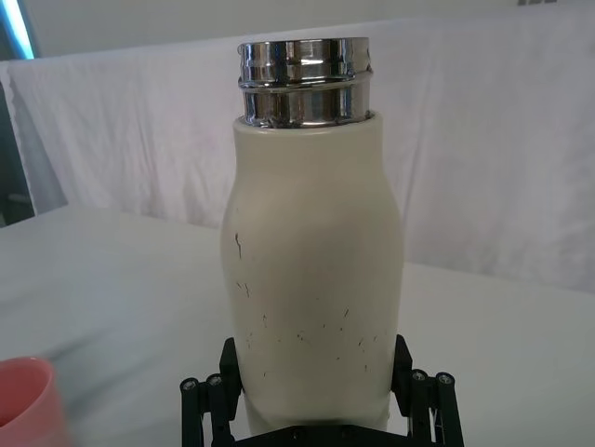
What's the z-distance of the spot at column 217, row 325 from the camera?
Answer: 15.8 in
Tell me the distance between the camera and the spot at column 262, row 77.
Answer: 4.1 in
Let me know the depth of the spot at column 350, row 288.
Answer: 4.5 in
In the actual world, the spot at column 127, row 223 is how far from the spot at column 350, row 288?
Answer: 27.0 in
